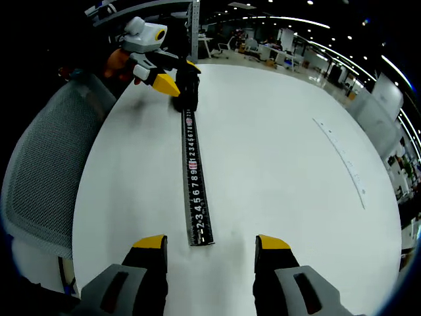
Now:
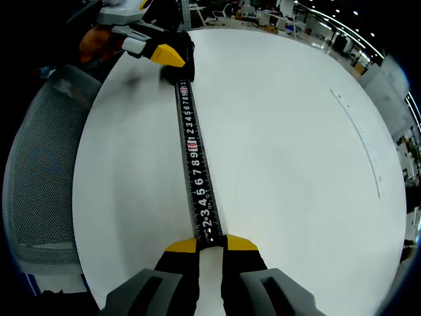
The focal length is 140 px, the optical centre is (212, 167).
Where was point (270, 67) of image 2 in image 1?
[262, 103]
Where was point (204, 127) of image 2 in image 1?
[204, 152]
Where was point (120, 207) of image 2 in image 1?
[122, 206]
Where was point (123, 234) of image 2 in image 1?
[121, 229]
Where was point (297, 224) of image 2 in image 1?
[279, 234]
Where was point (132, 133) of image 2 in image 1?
[141, 146]
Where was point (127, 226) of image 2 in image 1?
[126, 223]
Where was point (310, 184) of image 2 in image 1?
[291, 201]
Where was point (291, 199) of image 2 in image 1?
[273, 212]
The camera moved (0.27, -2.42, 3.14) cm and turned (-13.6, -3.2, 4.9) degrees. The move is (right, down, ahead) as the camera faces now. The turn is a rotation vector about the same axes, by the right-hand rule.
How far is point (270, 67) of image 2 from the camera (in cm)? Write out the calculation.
Same point in image 1: (262, 103)
Lens distortion: too large to triangulate
Estimated depth: about 22.6 cm
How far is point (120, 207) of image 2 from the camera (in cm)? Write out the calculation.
Same point in image 1: (122, 206)
Lens distortion: too large to triangulate
Estimated depth: about 13.1 cm
